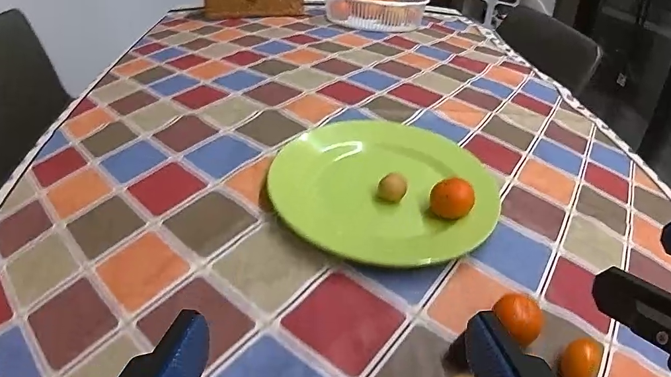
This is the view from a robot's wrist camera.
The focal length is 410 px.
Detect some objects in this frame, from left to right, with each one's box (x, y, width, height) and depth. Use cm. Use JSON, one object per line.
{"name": "green plate", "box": [267, 120, 233, 147], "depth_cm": 39.1}
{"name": "dark gray chair", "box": [497, 6, 105, 90], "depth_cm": 73.3}

